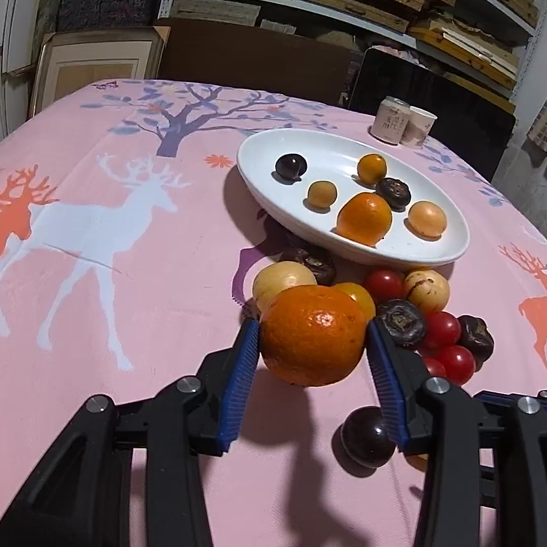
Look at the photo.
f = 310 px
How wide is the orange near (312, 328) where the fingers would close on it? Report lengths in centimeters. roughly 3.9 cm
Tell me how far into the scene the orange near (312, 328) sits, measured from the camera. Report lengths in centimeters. roughly 10.9 cm
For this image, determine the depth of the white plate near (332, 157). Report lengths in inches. roughly 15.8 in
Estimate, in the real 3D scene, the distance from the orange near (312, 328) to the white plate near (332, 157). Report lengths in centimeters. roughly 33.0 cm
